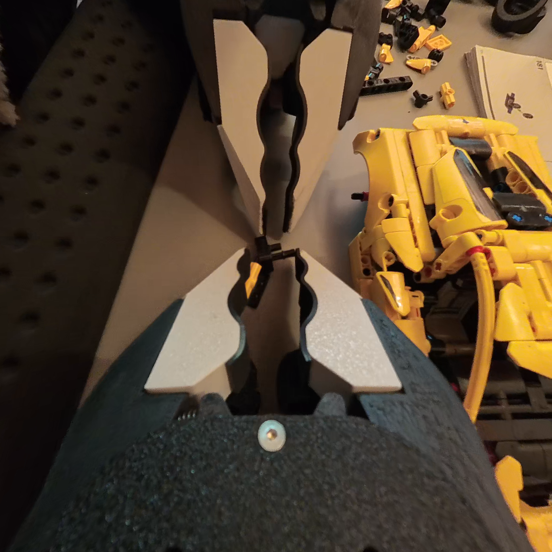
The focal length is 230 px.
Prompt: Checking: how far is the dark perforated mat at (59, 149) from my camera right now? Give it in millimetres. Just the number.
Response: 149

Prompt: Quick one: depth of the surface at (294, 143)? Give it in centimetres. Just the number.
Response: 13.2

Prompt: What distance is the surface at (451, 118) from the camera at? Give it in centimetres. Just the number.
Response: 14.0

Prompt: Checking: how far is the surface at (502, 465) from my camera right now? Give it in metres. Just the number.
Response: 0.092

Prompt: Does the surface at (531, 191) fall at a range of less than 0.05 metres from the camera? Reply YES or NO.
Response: NO

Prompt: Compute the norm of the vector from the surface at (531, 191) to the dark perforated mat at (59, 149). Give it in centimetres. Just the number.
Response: 27.2

